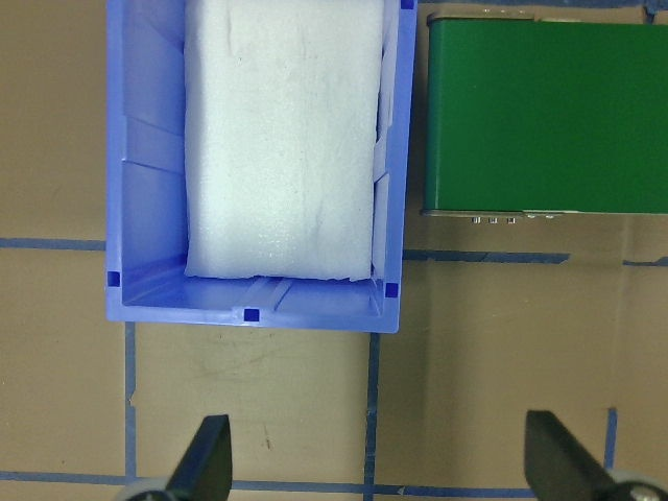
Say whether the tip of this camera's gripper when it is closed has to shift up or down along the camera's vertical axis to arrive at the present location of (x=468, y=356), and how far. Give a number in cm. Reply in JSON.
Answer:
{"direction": "down", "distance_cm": 4.5}

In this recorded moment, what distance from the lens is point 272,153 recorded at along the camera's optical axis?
0.424 m

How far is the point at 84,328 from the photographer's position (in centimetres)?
47.5

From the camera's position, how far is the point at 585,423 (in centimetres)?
48.1

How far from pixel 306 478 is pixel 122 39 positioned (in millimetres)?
420

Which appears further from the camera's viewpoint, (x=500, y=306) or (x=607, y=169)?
(x=500, y=306)

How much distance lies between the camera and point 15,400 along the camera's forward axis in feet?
1.579

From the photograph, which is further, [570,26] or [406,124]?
[570,26]

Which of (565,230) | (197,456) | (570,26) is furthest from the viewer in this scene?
(565,230)

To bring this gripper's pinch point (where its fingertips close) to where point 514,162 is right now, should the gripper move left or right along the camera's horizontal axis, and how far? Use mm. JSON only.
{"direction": "right", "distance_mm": 129}

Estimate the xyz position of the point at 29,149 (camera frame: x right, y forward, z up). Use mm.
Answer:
(-293, 460, 98)

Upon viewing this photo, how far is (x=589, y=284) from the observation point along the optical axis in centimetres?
46.9

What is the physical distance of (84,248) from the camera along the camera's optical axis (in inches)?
18.42

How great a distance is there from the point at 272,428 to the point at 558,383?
287mm

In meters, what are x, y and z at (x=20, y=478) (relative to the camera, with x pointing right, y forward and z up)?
(-0.321, 0.488, -0.230)

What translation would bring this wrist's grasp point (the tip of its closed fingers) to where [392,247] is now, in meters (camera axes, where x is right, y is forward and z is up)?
(0.026, 0.168, 0.061)

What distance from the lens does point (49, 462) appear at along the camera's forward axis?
0.487 m

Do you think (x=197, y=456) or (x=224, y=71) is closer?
(x=197, y=456)

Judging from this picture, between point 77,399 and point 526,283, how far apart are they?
0.457 m

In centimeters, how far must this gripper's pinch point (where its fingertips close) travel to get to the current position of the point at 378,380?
32.6

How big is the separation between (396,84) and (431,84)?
0.267 feet

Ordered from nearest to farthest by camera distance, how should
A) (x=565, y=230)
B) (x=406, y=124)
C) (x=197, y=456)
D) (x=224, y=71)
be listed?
(x=197, y=456)
(x=406, y=124)
(x=224, y=71)
(x=565, y=230)

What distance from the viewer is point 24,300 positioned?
473mm

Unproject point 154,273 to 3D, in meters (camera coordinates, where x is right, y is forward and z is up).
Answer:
(-0.144, 0.383, -0.017)

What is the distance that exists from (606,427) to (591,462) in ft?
1.444

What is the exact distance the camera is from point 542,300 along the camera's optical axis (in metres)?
0.471

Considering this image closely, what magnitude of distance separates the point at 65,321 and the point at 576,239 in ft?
1.652
